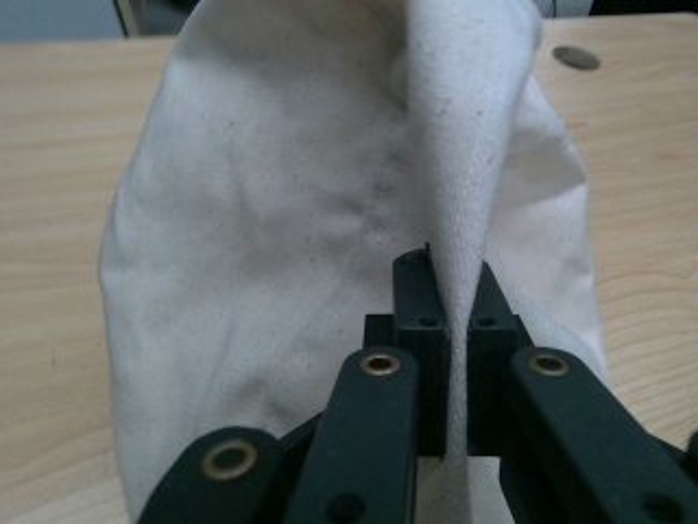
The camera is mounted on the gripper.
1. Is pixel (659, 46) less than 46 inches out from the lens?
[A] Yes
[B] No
[A]
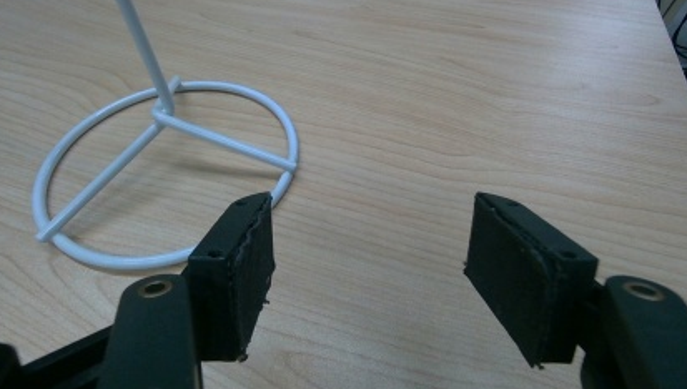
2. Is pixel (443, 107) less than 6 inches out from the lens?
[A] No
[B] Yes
[A]
